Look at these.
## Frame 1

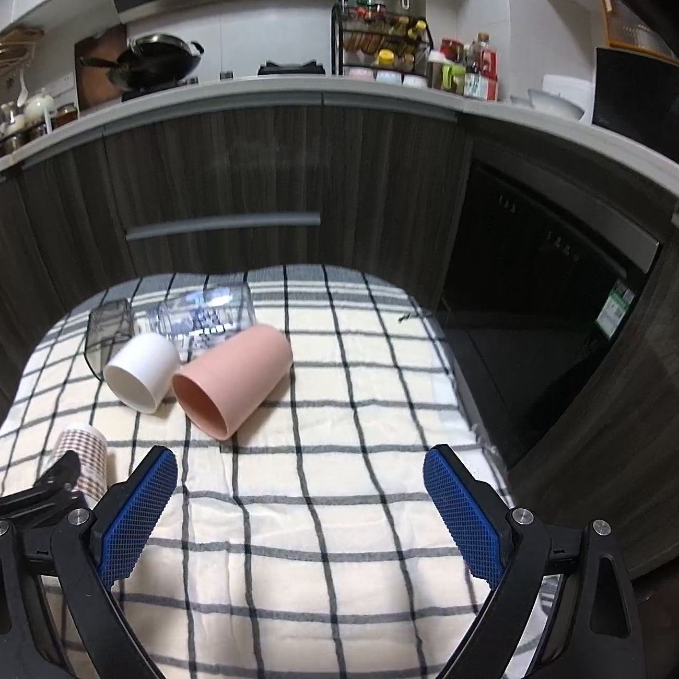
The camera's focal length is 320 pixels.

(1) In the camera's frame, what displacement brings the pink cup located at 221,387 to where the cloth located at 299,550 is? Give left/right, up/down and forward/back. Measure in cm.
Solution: right 6.2 cm, down 12.3 cm, back 3.5 cm
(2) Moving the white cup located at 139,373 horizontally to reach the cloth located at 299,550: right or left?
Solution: right
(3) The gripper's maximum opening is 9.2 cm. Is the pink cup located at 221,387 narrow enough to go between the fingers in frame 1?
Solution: yes
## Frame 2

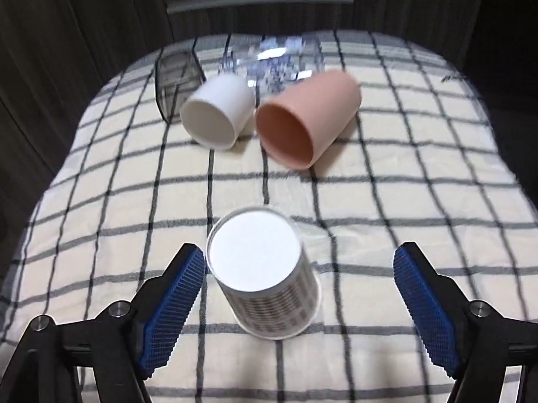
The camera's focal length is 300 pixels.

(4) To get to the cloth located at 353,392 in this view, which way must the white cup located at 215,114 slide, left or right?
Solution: right
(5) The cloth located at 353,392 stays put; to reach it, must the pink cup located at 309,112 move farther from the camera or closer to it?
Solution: closer
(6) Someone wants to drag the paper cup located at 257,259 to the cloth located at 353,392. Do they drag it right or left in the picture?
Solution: right
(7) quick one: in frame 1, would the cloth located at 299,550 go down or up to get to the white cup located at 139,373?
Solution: up
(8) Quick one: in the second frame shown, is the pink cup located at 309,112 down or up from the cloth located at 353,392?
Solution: up
